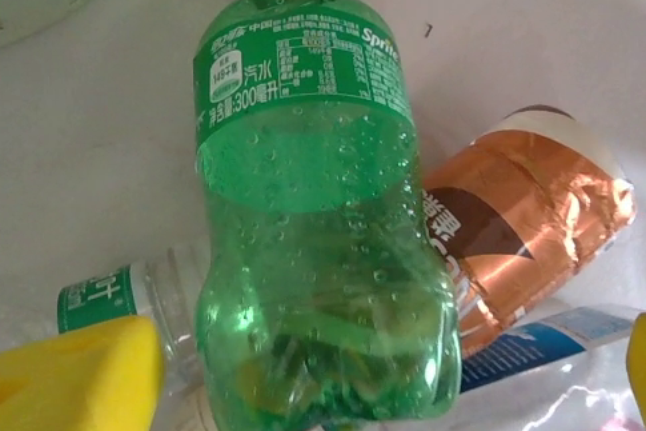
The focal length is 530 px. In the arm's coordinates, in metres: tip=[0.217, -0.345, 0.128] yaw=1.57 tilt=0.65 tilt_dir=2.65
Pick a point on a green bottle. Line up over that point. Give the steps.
Green bottle: at (312, 215)
Going straight down, the gripper lands at: (375, 329)
Offset right in the image ≈ -0.010 m
Offset up in the image ≈ 0.023 m
Image right, in the arm's axes = (cos(yaw), sin(yaw)) = (cos(1.57), sin(1.57)) = (0.001, 1.000)
Image up, in the arm's axes = (-sin(yaw), cos(yaw)) = (-1.000, 0.001)
Move = offset right × image right + offset up × image up = -0.010 × (0.001, 1.000) + 0.023 × (-1.000, 0.001) = (-0.023, -0.010) m
Goal = tip + move = (0.217, -0.345) + (-0.023, -0.010) = (0.194, -0.355) m
Length of the move = √((-0.023)² + (-0.010)²) = 0.025 m
Lined up before moving (within 0.02 m)? 0.025 ≥ 0.02, so no
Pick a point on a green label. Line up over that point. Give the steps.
Green label: at (120, 295)
Going straight down, the gripper lands at: (375, 329)
Offset right in the image ≈ -0.055 m
Offset up in the image ≈ 0.002 m
Image right, in the arm's axes = (cos(yaw), sin(yaw)) = (cos(1.57), sin(1.57)) = (0.001, 1.000)
Image up, in the arm's axes = (-sin(yaw), cos(yaw)) = (-1.000, 0.001)
Move = offset right × image right + offset up × image up = -0.055 × (0.001, 1.000) + 0.002 × (-1.000, 0.001) = (-0.002, -0.055) m
Goal = tip + move = (0.217, -0.345) + (-0.002, -0.055) = (0.215, -0.400) m
Length of the move = √((-0.002)² + (-0.055)²) = 0.055 m
Lined up before moving (within 0.02 m)? 0.055 ≥ 0.02, so no
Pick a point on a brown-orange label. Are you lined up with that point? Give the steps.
Brown-orange label: at (525, 220)
Going straight down, the gripper lands at: (375, 329)
Offset right in the image ≈ 0.061 m
Offset up in the image ≈ 0.019 m
Image right, in the arm's axes = (cos(yaw), sin(yaw)) = (cos(1.57), sin(1.57)) = (0.001, 1.000)
Image up, in the arm's axes = (-sin(yaw), cos(yaw)) = (-1.000, 0.001)
Move = offset right × image right + offset up × image up = 0.061 × (0.001, 1.000) + 0.019 × (-1.000, 0.001) = (-0.019, 0.061) m
Goal = tip + move = (0.217, -0.345) + (-0.019, 0.061) = (0.198, -0.284) m
Length of the move = √((-0.019)² + 0.061²) = 0.064 m
Lined up (within 0.02 m)? 0.064 ≥ 0.02, so no
